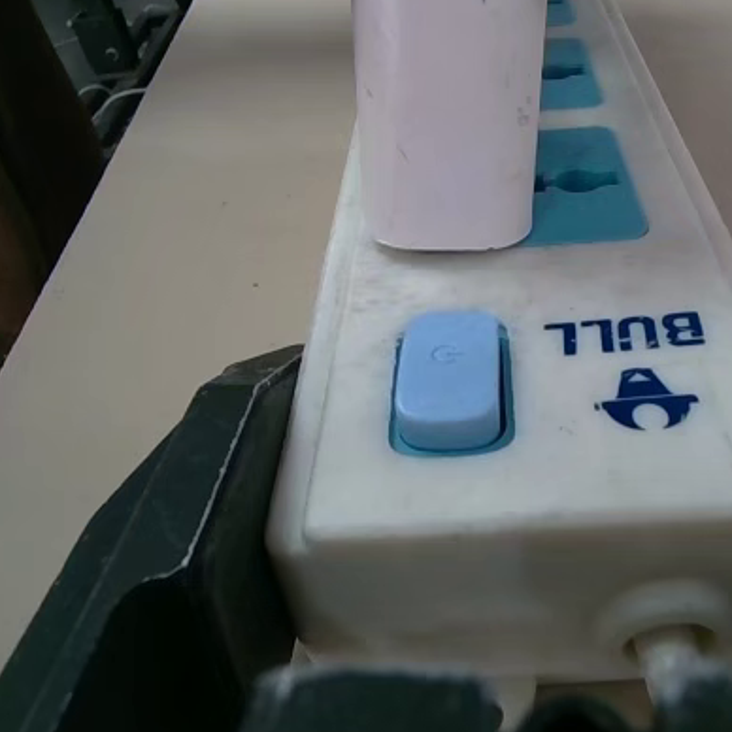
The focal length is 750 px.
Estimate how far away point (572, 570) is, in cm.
7.0
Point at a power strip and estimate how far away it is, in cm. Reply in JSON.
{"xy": [638, 412], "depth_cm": 7.7}
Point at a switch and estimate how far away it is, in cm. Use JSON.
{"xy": [451, 382], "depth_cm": 7.7}
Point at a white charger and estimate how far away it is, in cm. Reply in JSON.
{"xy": [444, 48], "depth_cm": 8.6}
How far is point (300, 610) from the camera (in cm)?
7.1
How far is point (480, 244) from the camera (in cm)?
9.7
